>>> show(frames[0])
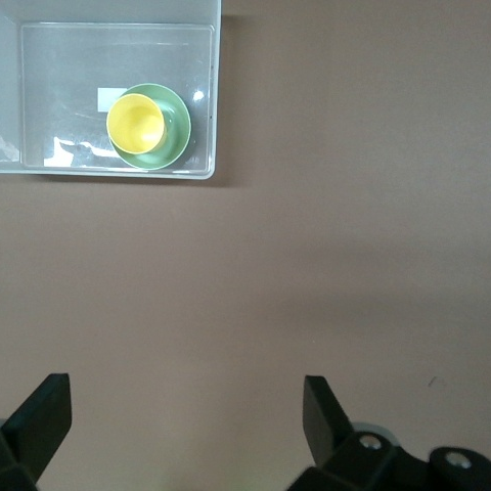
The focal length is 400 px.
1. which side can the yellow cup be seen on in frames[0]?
left
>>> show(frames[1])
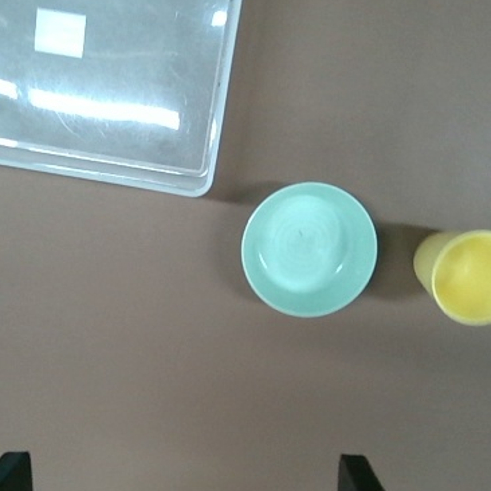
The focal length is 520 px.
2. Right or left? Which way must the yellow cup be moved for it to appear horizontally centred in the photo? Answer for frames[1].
left
